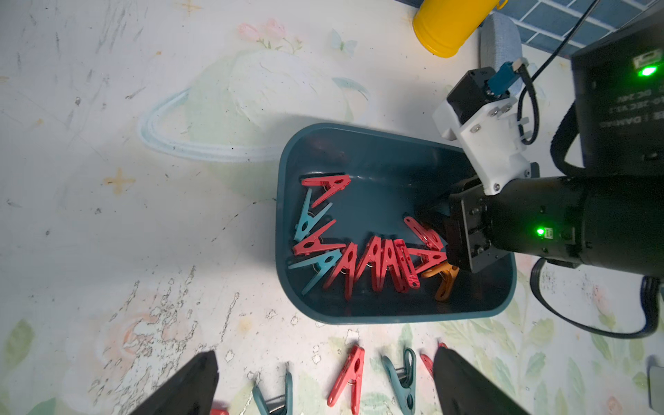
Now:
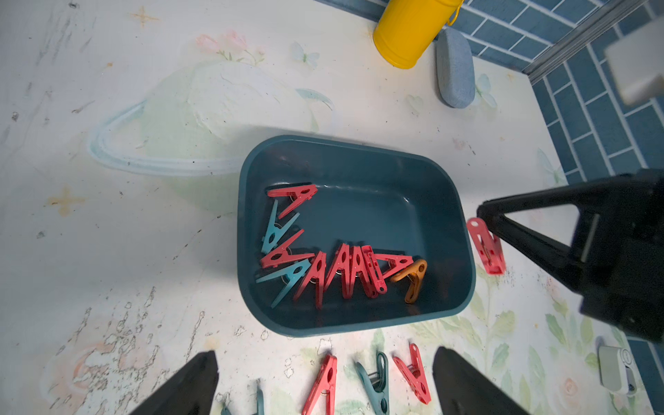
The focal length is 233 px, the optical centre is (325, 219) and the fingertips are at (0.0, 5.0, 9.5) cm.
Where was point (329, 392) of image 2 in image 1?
[355, 382]
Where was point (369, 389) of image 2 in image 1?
[396, 384]
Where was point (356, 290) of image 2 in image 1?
[386, 283]
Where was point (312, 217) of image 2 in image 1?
[344, 207]
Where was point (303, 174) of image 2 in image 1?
[338, 164]
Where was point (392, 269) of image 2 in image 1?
[424, 265]
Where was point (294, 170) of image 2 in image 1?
[328, 160]
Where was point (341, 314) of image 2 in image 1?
[370, 306]
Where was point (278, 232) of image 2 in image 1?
[311, 221]
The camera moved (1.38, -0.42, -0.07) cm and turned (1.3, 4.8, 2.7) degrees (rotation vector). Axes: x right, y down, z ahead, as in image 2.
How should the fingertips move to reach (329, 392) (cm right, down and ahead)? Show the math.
In image 1: (355, 382)
Lens distortion: small
Corrected for the turn = (355, 382) rotated by (-1.3, -4.8, -2.7) degrees = (343, 387)
Disparity in x = 343 - 329 = 14 px
Pixels from centre = 343 - 325 = 18 px
Depth = (focal length * move right - pixels from centre * move ahead) / disparity = (233 * 1.38 - 18 * (-0.07)) / 14 = (321.54 - (-1.26)) / 14 = 322.8 / 14 = 23.1 cm
Right of the camera ≈ 0.4 cm
Down from the camera ≈ 16.1 cm
From the fingertips = (right, down, depth) - fingertips = (0.4, 16.1, 23.1) - (0.0, 5.0, 9.5) = (0.4, 11.1, 13.6) cm
Would closing now pinch that exact spot? no
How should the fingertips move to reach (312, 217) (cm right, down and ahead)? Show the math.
In image 1: (344, 207)
Lens distortion: small
Corrected for the turn = (344, 207) rotated by (-1.3, -4.8, -2.7) degrees = (324, 212)
Disparity in x = 324 - 312 = 12 px
Pixels from centre = 324 - 325 = -1 px
Depth = (focal length * move right - pixels from centre * move ahead) / disparity = (233 * 1.38 - (-1) * (-0.07)) / 12 = (321.54 - 0.07) / 12 = 321.47 / 12 = 26.8 cm
Right of the camera = (x - centre x) * depth / focal length = (312 - 325) * 26.8 / 233 = -1.5 cm
Down from the camera = (y - centre y) * depth / focal length = (217 - 219) * 26.8 / 233 = -0.2 cm
From the fingertips = (right, down, depth) - fingertips = (-1.5, -0.2, 26.8) - (0.0, 5.0, 9.5) = (-1.5, -5.2, 17.3) cm
Would closing now pinch that exact spot? no
